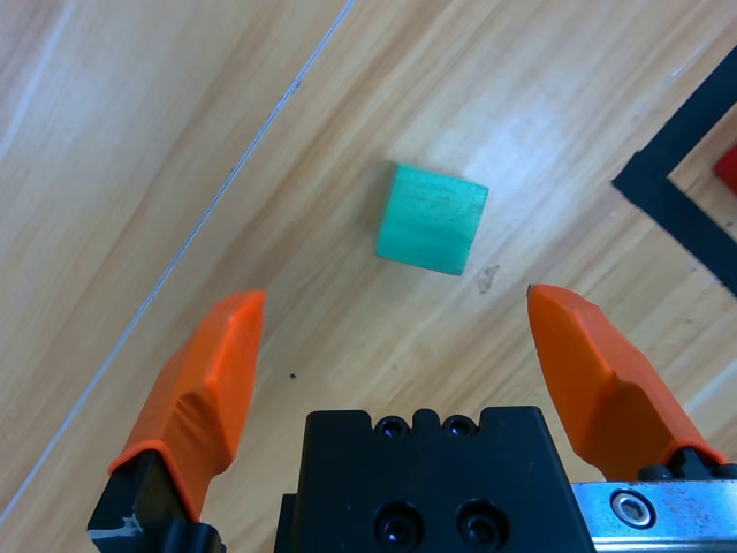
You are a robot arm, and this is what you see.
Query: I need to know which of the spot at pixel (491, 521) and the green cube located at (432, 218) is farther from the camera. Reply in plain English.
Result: Probably the green cube located at (432, 218).
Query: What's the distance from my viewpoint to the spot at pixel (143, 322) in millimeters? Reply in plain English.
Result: Close to 252 millimeters.
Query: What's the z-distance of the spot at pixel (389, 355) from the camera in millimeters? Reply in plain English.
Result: 257 millimeters from the camera.
